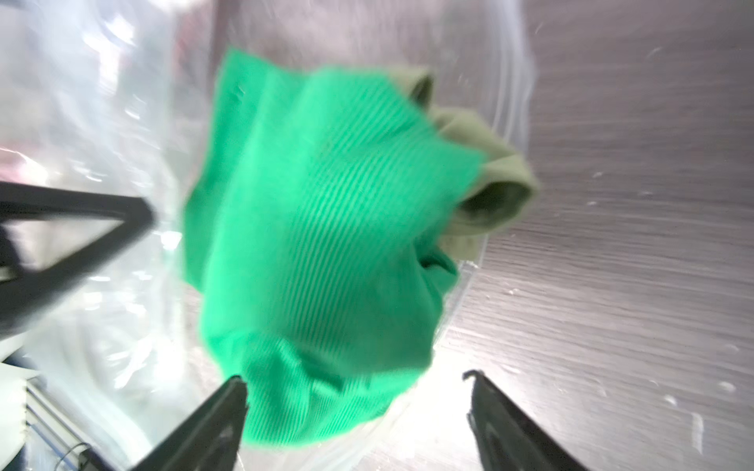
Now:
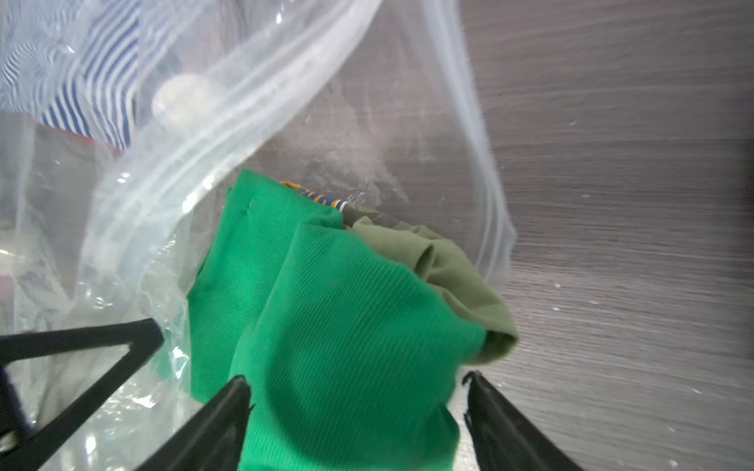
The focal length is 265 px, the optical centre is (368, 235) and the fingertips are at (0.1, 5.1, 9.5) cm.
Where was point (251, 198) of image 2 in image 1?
[242, 83]
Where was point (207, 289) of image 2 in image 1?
[208, 185]
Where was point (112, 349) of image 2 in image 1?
[107, 221]
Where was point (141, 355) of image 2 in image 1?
[132, 228]
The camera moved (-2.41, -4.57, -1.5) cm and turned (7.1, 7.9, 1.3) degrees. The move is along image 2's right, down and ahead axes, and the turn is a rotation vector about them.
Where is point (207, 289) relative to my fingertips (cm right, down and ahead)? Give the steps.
In image 1: (208, 185)
Lens distortion: small, but non-square pixels can throw off triangulation
Depth ≈ 19.5 cm
Right of the camera ≈ -11.9 cm
Down from the camera ≈ 3.7 cm
Offset = (right, down, depth) − fingertips = (-11.9, 3.7, 19.5) − (0.1, 5.1, 9.5) = (-12.0, -1.4, 10.0) cm
Between the fingers? no
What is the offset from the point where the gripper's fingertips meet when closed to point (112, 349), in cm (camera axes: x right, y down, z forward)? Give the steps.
In image 1: (107, 221)
Lens distortion: small, but non-square pixels can throw off triangulation
Depth ≈ 14.1 cm
Right of the camera ≈ -13.7 cm
Down from the camera ≈ 5.7 cm
Offset = (right, down, depth) − fingertips = (-13.7, 5.7, 14.1) − (0.1, 5.1, 9.5) = (-13.8, 0.6, 4.6) cm
Between the fingers? no
